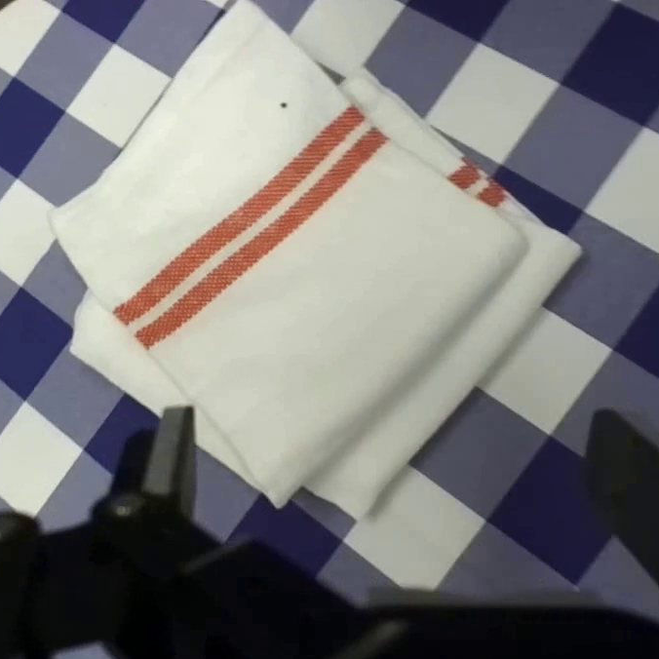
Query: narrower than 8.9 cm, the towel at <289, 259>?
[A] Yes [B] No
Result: B
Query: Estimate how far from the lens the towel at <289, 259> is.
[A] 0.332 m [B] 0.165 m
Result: A
